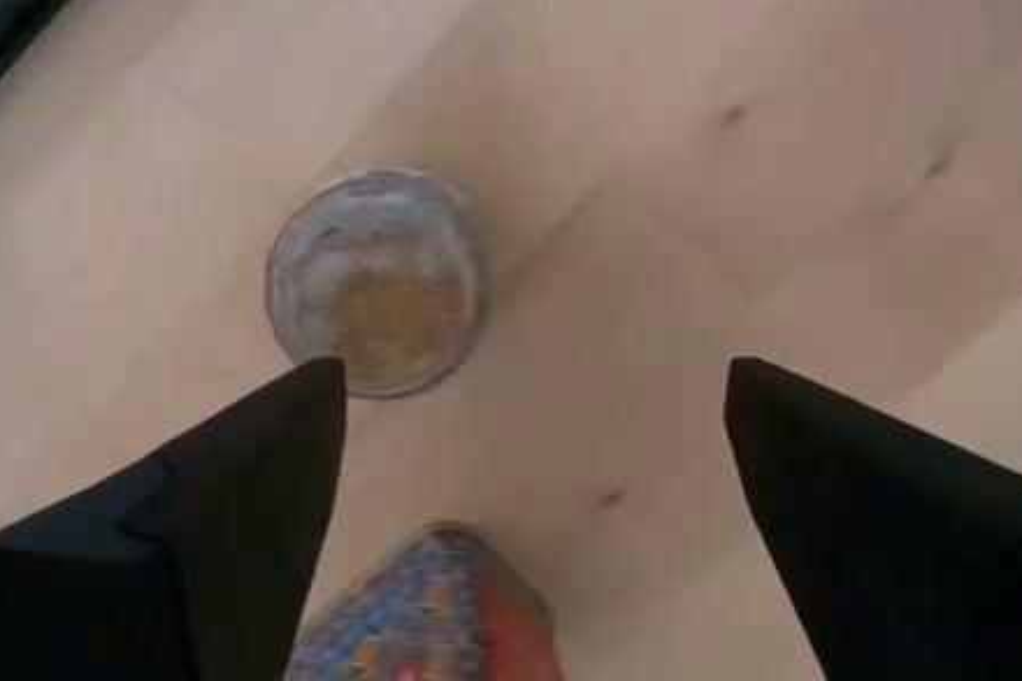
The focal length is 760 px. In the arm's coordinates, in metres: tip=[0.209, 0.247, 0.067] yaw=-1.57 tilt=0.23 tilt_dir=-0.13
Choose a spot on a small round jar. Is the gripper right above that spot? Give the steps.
Small round jar: at (375, 280)
Going straight down, the gripper lands at: (501, 316)
Gap right in the image: about -0.024 m
Gap up in the image: about 0.017 m
Image right, in the arm's axes = (cos(yaw), sin(yaw)) = (cos(-1.57), sin(-1.57)) = (0.001, -1.000)
Image up, in the arm's axes = (-sin(yaw), cos(yaw)) = (1.000, 0.001)
Move = gap right * image right + gap up * image up = -0.024 * (0.001, -1.000) + 0.017 * (1.000, 0.001) = (0.017, 0.024) m
New position = tip + move = (0.209, 0.247) + (0.017, 0.024) = (0.226, 0.271) m
Length of the move = sqrt(0.017^2 + 0.024^2) = 0.029 m
Lined up (within 0.02 m)? 0.029 >= 0.02, so no
